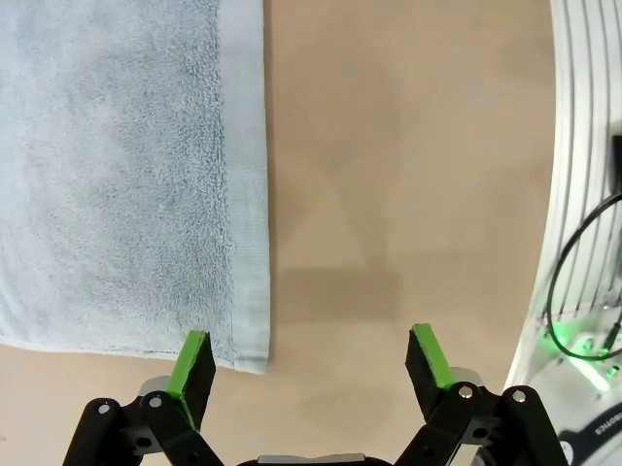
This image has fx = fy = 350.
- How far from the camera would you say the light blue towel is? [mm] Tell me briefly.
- The depth of the light blue towel is 147 mm.
